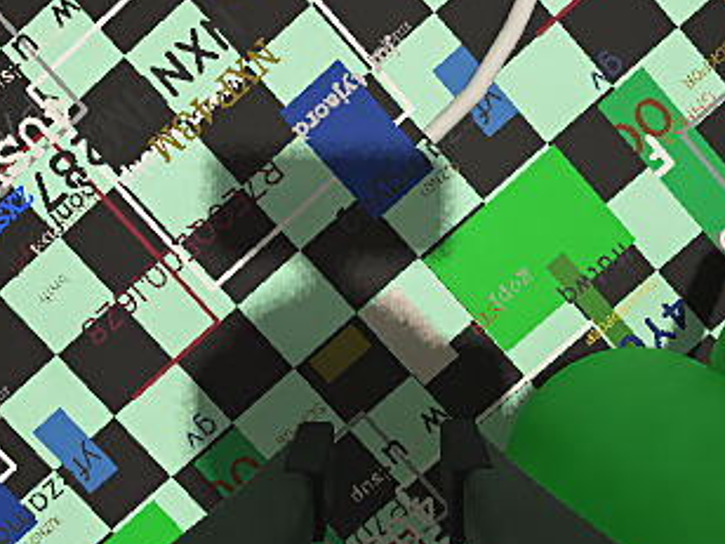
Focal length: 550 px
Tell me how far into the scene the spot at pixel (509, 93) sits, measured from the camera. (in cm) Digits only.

17.4

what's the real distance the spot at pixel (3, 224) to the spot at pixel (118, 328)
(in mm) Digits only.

50

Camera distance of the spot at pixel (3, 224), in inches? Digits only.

7.3

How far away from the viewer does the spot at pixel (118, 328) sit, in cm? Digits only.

18.7

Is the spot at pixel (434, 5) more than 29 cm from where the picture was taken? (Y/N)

N

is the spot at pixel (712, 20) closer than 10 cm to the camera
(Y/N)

N

